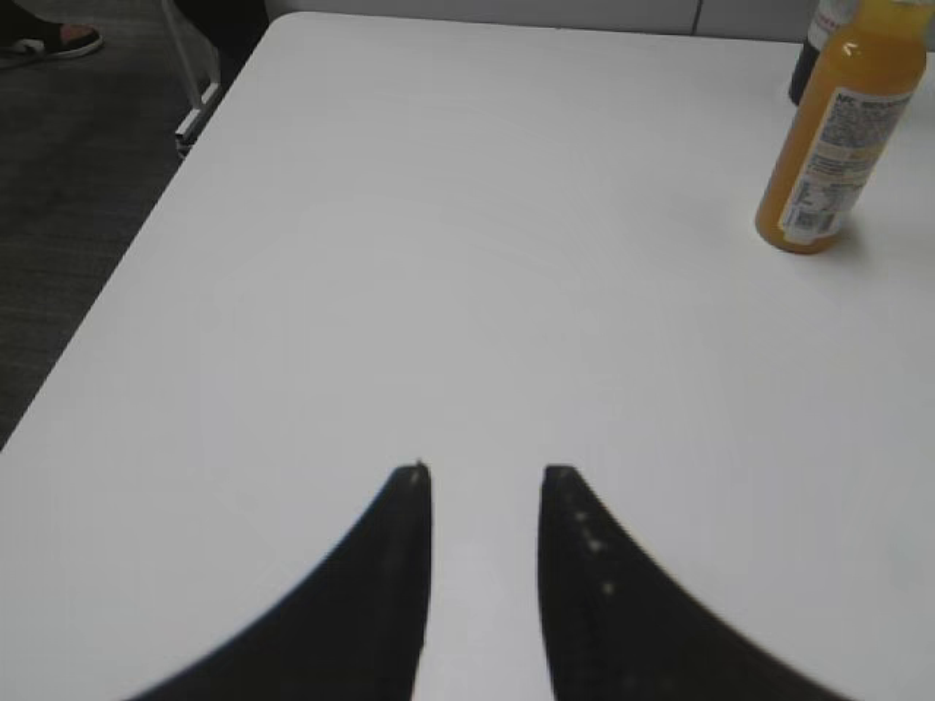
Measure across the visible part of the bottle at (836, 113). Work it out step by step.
Real size: about 5.2 cm
Opposite edges: (803, 97), (887, 139)
Apparent size = sqrt((887 - 803)^2 + (139 - 97)^2) = 94 px
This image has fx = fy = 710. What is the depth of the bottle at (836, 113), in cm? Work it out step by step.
Distance = focal length * real size / apparent size = 710 * 5.2 / 94 = 39.3 cm
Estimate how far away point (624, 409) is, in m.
0.41
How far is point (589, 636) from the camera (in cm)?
7.9
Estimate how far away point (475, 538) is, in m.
0.36
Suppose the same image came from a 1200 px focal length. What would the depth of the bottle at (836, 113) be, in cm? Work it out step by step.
Distance = focal length * real size / apparent size = 1200 * 5.2 / 94 = 66.4 cm
